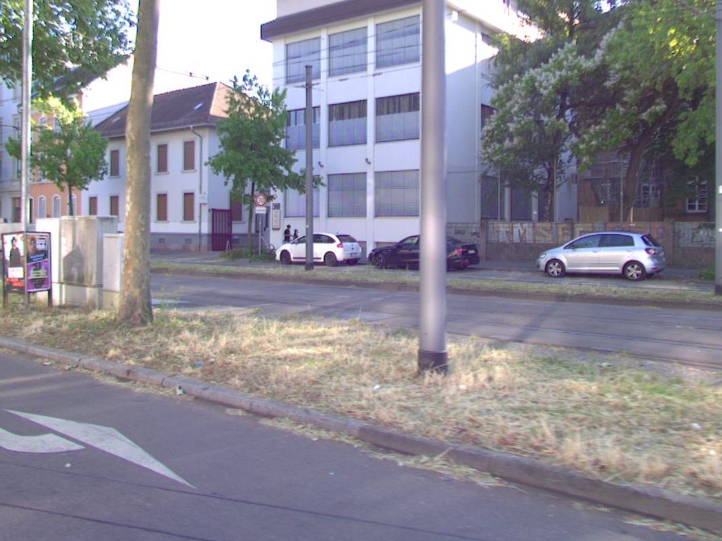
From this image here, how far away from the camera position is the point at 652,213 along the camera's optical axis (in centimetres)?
4206

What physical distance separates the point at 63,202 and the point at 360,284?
1651 inches

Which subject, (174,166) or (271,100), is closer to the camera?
(271,100)

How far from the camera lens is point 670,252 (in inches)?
1037

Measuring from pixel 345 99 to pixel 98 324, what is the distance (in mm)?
28022

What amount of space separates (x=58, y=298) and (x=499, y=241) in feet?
73.8

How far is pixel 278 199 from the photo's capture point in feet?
126

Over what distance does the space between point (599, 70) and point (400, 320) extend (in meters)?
18.3

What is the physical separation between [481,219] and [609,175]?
14740 millimetres

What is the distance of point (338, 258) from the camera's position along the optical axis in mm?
29210

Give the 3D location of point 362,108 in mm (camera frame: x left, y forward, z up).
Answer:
(-96, 35275, 8291)

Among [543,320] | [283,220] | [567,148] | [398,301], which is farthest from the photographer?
[283,220]

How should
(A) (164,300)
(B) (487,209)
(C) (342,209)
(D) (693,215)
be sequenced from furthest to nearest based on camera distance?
(D) (693,215) → (C) (342,209) → (B) (487,209) → (A) (164,300)

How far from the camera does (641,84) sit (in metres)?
24.3

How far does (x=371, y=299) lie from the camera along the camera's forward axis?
16131mm

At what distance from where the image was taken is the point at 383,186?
112 ft

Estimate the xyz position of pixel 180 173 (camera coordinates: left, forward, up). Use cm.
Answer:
(1183, 4380, 621)

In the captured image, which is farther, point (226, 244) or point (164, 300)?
point (226, 244)

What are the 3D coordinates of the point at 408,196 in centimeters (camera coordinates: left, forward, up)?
(-232, 3340, 358)

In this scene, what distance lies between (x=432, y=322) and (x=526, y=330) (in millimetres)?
1579

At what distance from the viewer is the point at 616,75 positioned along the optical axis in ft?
81.9

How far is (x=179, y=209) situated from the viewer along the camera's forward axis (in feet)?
144
